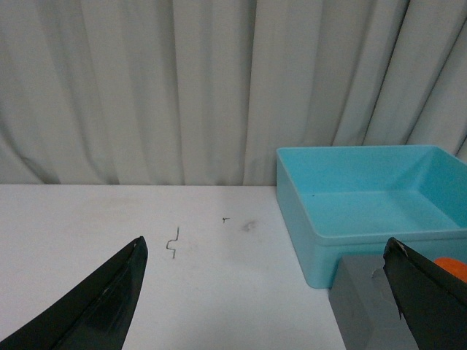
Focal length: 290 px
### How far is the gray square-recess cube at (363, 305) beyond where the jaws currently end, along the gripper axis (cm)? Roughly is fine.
11 centimetres along the approach axis.

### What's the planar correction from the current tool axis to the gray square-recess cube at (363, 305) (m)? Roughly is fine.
Go 0.12 metres to the right and 0.18 metres down.

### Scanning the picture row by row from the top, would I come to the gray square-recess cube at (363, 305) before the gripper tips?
No.

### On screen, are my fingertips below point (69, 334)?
No.

